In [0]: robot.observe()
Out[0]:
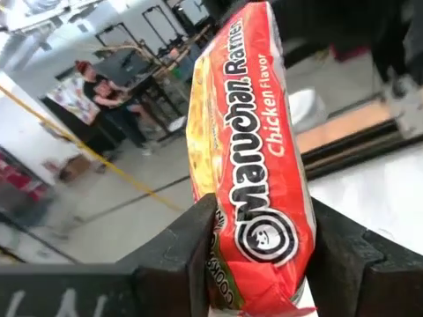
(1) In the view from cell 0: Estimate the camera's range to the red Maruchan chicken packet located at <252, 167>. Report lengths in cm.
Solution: 8.2 centimetres.
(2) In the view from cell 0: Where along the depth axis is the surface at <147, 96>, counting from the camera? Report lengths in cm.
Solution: 433.9 centimetres.
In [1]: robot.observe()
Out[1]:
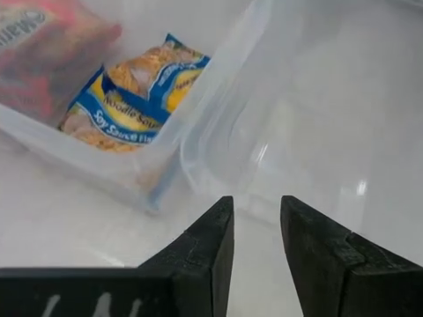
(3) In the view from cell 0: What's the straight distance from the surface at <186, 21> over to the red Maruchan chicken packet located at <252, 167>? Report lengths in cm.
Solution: 554.6 centimetres.
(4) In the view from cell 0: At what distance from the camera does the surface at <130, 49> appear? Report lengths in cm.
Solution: 419.8 centimetres.
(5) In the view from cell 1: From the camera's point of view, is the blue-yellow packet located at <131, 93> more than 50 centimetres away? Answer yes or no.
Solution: No.
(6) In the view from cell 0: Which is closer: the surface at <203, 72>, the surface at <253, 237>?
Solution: The surface at <253, 237>.
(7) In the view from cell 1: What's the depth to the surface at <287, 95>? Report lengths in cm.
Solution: 37.6 centimetres.
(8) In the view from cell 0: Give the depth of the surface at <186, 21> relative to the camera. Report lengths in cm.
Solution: 506.0 centimetres.
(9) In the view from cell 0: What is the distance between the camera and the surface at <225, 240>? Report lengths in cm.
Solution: 7.6 centimetres.
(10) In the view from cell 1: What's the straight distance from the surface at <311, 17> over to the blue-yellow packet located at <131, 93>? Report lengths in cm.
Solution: 33.7 centimetres.
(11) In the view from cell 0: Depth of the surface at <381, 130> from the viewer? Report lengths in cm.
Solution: 48.1 centimetres.
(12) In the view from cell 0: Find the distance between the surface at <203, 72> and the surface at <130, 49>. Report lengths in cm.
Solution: 450.9 centimetres.
